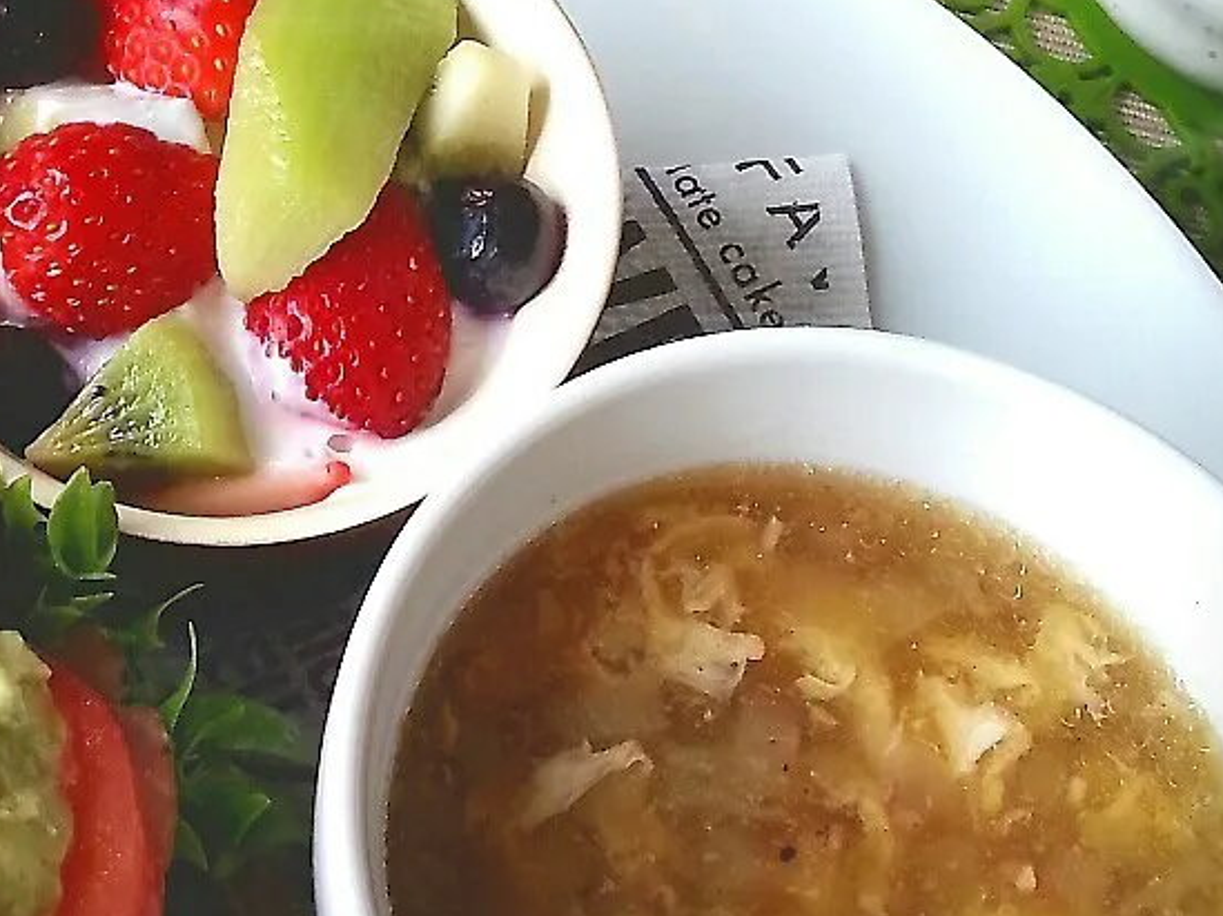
Q: What's the camera depth reading for the kiwi slice located at (321,101)?
A: 13.4 in
Q: Please report the distance between the lens and the strawberry located at (366,322).
A: 13.3 in
Q: Compute the norm of the vector from the strawberry located at (366,322) to the blueberry located at (12,18).
A: 2.2 in
Q: How far off is the blueberry located at (12,18) from whoever took this picture?
A: 13.7 in
Q: Find the distance between pixel (21,569) and the camera.
A: 12.9 in
